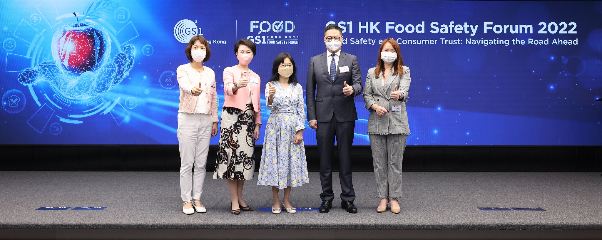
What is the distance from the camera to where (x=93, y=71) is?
5.46 metres

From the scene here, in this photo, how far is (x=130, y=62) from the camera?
5480 millimetres

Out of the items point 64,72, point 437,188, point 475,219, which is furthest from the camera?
point 64,72

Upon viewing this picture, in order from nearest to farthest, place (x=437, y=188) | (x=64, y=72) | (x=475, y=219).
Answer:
(x=475, y=219) → (x=437, y=188) → (x=64, y=72)

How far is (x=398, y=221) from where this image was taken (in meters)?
2.85

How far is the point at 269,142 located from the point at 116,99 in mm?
3354

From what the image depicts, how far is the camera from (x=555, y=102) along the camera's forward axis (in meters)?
5.50

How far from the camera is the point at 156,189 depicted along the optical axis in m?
4.22

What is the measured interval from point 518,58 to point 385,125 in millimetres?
3418

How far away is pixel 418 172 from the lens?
553 centimetres

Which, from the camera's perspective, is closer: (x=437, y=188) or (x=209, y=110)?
(x=209, y=110)

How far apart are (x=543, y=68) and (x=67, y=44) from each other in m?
6.52

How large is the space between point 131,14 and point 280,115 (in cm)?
353

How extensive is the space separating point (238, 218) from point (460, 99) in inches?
151

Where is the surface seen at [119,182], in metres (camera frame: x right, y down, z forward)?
(-2.09, 0.72, 4.62)

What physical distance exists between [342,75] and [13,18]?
16.2ft

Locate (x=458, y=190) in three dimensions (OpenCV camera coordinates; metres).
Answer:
(1.63, 0.73, 4.16)

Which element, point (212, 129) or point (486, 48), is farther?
point (486, 48)

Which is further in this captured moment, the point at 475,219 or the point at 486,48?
the point at 486,48

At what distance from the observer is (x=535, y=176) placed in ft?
16.8

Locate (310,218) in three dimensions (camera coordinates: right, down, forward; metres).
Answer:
(0.07, 0.72, 2.92)

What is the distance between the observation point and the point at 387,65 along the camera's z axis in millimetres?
3236

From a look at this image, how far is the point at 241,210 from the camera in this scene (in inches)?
128
